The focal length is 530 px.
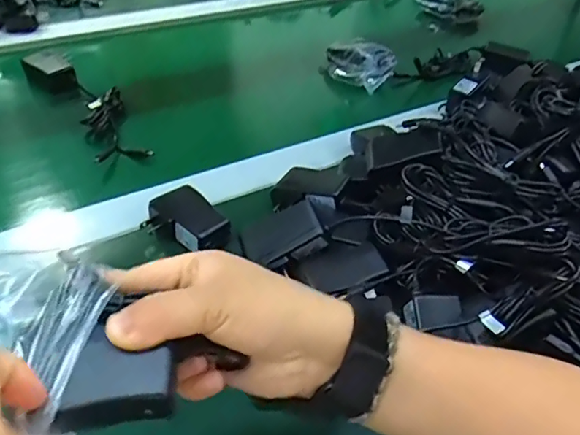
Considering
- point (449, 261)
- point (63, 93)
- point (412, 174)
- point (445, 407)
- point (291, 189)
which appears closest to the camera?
point (445, 407)

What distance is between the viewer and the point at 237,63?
2.63 meters

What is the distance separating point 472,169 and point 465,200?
26mm

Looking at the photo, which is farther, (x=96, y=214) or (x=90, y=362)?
(x=96, y=214)

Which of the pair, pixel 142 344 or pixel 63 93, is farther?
pixel 63 93

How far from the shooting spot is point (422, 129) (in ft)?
1.62

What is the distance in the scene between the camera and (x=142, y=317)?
23.3 cm

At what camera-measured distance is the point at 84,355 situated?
0.23m

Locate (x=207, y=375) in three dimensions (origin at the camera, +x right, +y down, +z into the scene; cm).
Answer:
(-4.1, 7.8, 26.2)

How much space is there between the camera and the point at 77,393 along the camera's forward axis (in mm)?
221

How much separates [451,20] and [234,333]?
0.86 metres

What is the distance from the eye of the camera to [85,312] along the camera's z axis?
0.24 m

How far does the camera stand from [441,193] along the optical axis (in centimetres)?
42.7

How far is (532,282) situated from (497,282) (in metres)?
0.02

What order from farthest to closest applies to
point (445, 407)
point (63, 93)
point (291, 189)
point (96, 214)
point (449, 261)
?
1. point (63, 93)
2. point (96, 214)
3. point (291, 189)
4. point (449, 261)
5. point (445, 407)

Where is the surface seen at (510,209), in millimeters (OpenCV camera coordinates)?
(174, -6, 417)

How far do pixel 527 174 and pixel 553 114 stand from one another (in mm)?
62

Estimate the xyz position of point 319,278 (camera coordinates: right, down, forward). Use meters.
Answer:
(0.024, 0.049, 0.422)

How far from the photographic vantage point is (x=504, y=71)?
2.608ft

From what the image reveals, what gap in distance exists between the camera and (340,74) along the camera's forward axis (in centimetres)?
75.8

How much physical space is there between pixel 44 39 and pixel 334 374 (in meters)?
0.76

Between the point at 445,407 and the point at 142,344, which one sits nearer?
the point at 142,344
